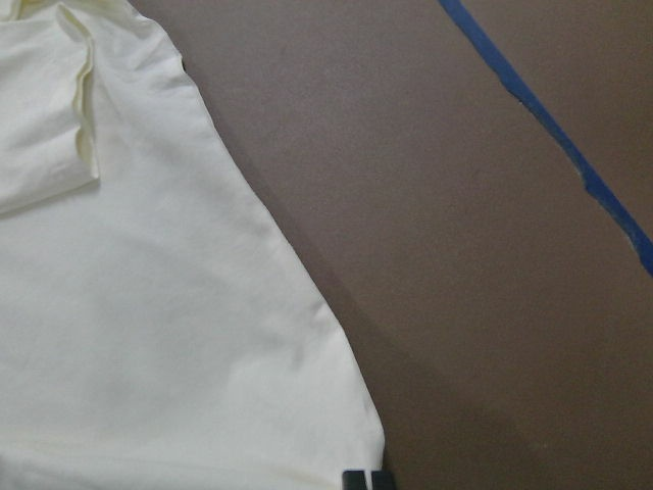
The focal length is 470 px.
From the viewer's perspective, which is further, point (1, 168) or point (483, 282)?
point (1, 168)

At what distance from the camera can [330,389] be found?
207 mm

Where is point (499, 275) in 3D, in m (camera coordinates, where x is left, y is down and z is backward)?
(-0.081, 0.015, -0.224)

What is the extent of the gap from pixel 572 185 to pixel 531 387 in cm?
10.0

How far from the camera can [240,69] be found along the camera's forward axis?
0.269 m

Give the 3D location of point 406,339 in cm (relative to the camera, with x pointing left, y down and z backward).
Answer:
(-3.7, 4.5, -22.0)

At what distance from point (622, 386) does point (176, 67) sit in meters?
0.278

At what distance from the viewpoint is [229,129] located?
10.21 inches

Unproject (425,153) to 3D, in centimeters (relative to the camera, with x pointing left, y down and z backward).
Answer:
(-5.1, -4.6, -24.4)

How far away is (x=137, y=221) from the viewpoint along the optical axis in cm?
24.7

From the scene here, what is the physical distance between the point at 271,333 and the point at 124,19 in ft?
0.687

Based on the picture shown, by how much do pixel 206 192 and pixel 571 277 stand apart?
0.603 feet

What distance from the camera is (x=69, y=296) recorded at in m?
0.240

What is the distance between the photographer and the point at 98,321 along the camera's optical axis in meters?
0.235

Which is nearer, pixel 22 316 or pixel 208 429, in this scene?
pixel 208 429

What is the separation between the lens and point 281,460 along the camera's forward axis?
20.5 cm

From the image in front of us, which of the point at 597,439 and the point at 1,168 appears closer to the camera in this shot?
the point at 597,439

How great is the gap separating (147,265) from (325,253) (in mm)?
91

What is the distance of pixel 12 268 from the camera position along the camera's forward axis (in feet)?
0.809

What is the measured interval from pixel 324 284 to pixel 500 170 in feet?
0.345

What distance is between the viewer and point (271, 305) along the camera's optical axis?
225 mm
